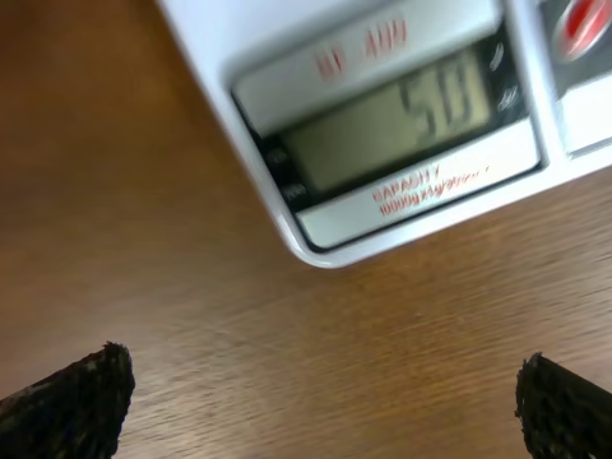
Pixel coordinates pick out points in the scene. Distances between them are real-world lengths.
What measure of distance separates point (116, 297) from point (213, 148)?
0.067m

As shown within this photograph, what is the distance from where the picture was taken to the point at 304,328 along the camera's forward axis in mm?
146

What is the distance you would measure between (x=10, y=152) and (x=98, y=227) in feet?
0.119

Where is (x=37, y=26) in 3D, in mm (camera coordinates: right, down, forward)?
(-80, -61, 127)

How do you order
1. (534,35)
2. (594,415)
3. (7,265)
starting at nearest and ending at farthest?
(594,415)
(534,35)
(7,265)

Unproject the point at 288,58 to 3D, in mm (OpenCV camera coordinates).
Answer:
(-4, -41, 100)

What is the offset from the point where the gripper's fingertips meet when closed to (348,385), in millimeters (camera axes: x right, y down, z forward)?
(11, 24, 56)

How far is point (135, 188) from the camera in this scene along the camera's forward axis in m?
0.139

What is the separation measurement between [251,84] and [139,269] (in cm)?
8.0

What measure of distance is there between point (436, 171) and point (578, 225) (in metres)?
0.054

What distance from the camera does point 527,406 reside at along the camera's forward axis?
0.093 metres

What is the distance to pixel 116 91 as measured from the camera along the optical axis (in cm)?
13.0

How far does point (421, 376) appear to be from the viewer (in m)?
0.146

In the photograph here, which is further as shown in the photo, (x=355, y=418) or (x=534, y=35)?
(x=355, y=418)

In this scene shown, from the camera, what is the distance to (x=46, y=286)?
155 mm

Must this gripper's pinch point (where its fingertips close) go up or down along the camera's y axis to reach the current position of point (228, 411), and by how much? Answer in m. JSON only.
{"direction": "down", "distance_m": 0.037}

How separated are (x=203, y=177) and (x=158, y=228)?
0.96 inches

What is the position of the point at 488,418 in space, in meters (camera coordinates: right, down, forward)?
(0.068, 0.070, 0.148)

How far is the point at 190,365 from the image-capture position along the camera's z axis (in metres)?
0.158

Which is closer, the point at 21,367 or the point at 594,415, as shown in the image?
the point at 594,415

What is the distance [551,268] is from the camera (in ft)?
0.421

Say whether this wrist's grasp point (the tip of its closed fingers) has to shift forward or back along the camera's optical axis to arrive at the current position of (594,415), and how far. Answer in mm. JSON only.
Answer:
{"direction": "back", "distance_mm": 26}

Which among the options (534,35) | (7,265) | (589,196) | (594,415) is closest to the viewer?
(594,415)

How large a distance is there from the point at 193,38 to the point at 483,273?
10.9cm

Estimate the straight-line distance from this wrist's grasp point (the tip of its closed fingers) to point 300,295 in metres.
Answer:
0.050

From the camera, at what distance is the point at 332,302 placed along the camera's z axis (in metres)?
0.142

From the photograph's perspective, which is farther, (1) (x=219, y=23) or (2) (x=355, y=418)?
(2) (x=355, y=418)
